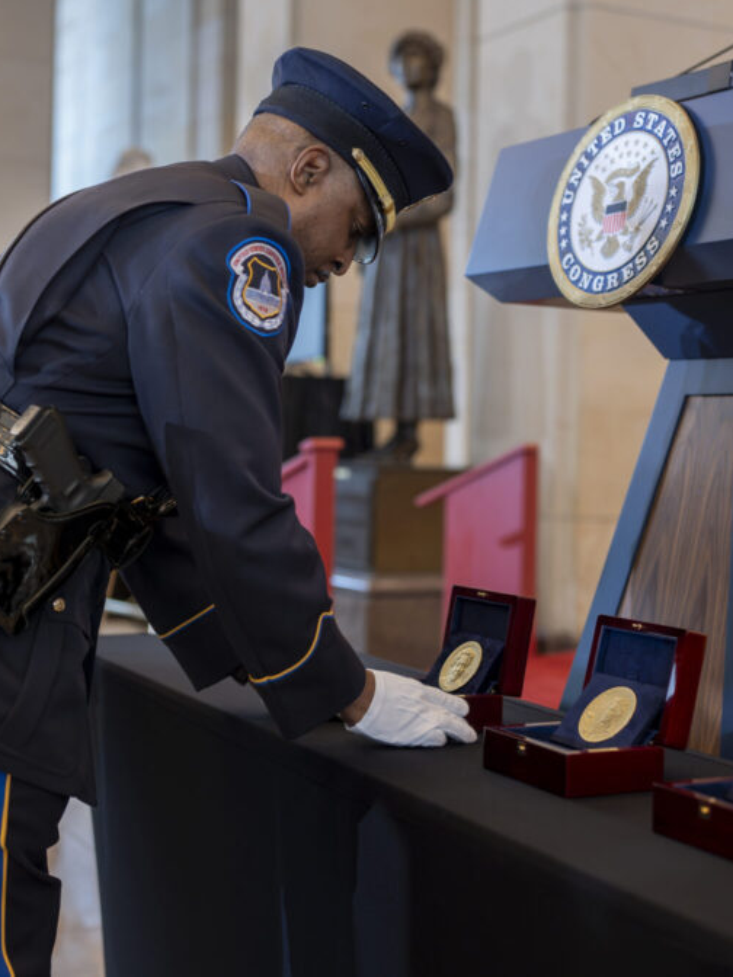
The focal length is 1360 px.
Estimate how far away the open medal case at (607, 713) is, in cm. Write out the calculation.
Endpoints: (484, 737), (689, 737)
Physical size ~ 20.4 cm
Apparent size = 689 - 484 = 205 px
Distance from the camera = focal length * physical size / apparent size = 1360 * 20.4 / 205 = 135.3 cm
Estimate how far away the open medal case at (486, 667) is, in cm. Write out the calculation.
Endpoints: (520, 596), (477, 732)
Physical size ~ 17.2 cm
Apparent size = sqrt((520 - 477)**2 + (732 - 596)**2) = 143 px
Distance from the camera = focal length * physical size / apparent size = 1360 * 17.2 / 143 = 163.6 cm
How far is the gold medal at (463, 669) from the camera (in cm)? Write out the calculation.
Endpoints: (477, 641), (443, 690)
Physical size ~ 7.3 cm
Apparent size = sqrt((477 - 443)**2 + (690 - 641)**2) = 60 px
Distance from the camera = focal length * physical size / apparent size = 1360 * 7.3 / 60 = 165.5 cm
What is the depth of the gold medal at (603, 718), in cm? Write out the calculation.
Endpoints: (632, 689), (582, 739)
Physical size ~ 7.1 cm
Apparent size = sqrt((632 - 582)**2 + (739 - 689)**2) = 71 px
Distance from the camera = focal length * physical size / apparent size = 1360 * 7.1 / 71 = 136.0 cm
